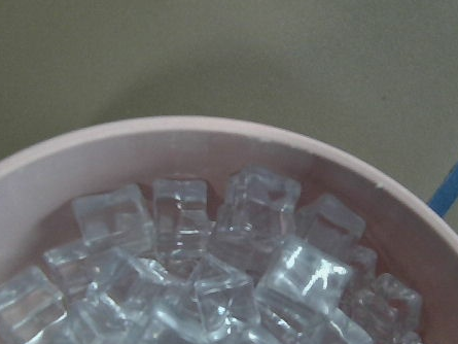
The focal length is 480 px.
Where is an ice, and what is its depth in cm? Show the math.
Position in the image: (113, 217)
Edge pixels: (82, 232), (148, 215)
Size in the image = √((148 − 82)² + (232 − 215)²) = 68 px
True size ≈ 2.4 cm
Distance from the camera = focal length × true size / size in the image = 480 × 2.4 / 68 = 16.9 cm
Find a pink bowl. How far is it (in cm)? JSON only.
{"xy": [7, 214], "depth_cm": 14.5}
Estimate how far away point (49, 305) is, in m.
0.18
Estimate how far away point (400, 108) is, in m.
0.22
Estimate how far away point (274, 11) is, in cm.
21.2
